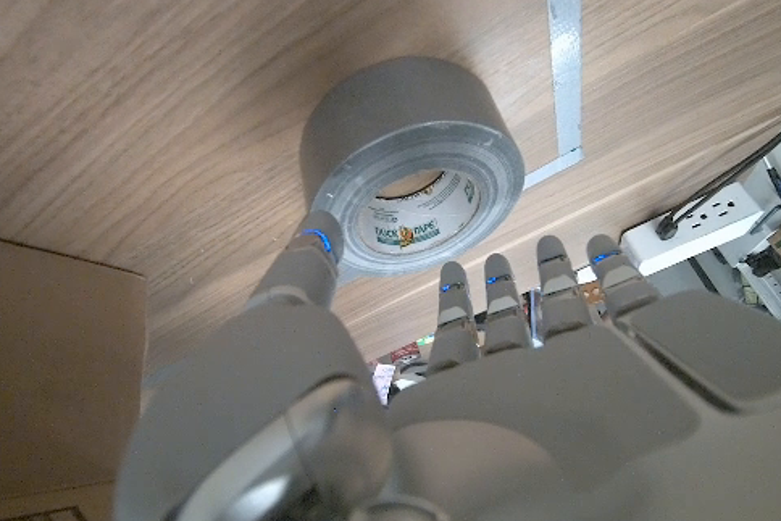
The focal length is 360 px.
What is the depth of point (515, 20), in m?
0.19
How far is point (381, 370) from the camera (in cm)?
74.1
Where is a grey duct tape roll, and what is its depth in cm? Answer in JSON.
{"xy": [412, 170], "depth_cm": 19.2}
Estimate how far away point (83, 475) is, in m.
0.20
